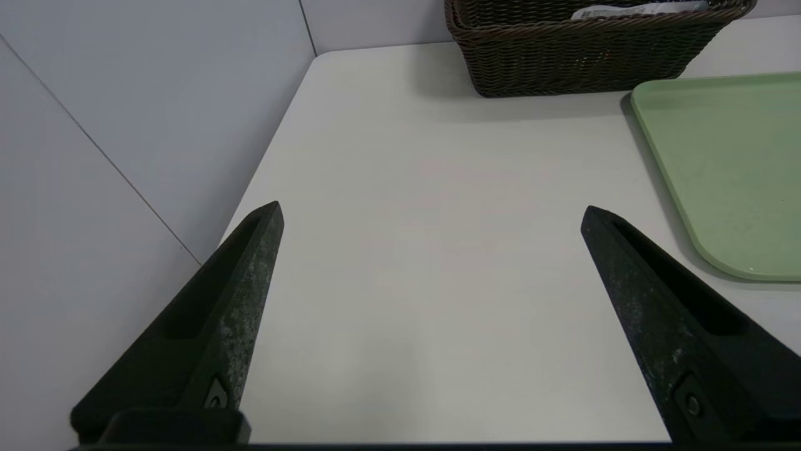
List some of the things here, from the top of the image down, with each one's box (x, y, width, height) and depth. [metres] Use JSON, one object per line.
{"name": "brown wicker basket", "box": [444, 0, 313, 97], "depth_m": 0.424}
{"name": "green tray", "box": [631, 73, 170, 208], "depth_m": 0.384}

